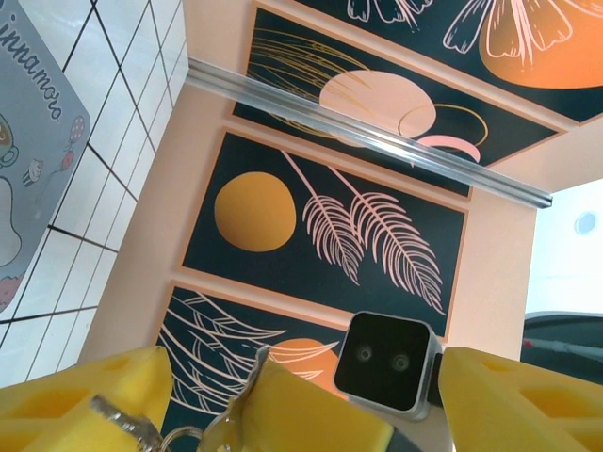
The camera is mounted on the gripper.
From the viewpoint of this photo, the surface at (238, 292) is 77.0cm away.
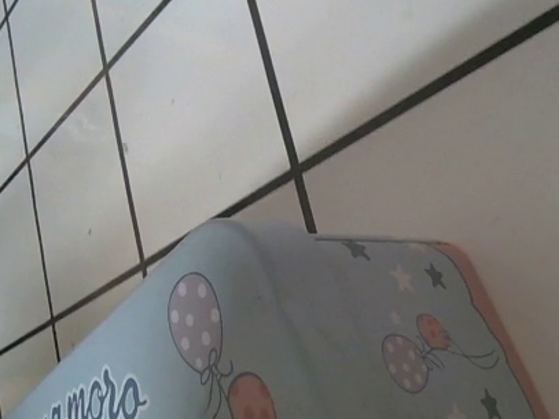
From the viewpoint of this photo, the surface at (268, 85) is 19.4cm away.
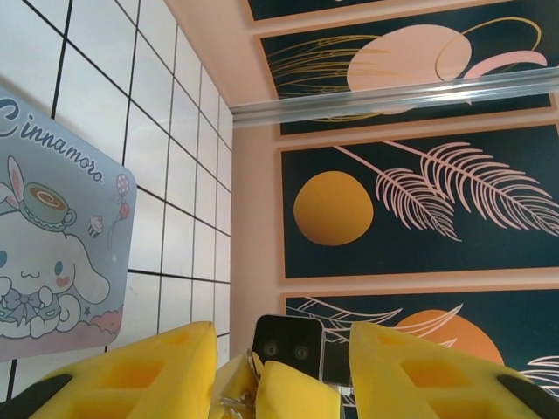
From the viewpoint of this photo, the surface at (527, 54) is 69.9cm away.
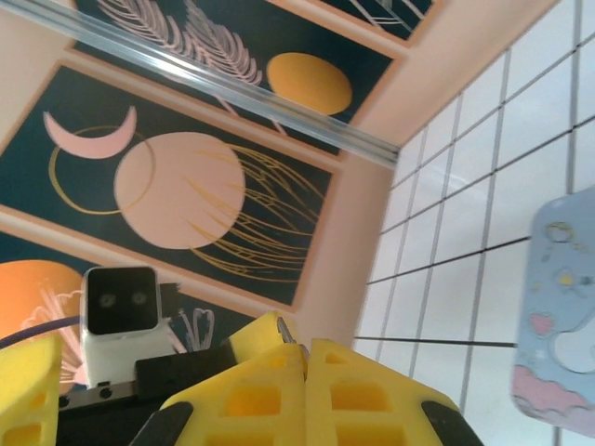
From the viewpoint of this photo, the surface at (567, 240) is 20.8cm away.
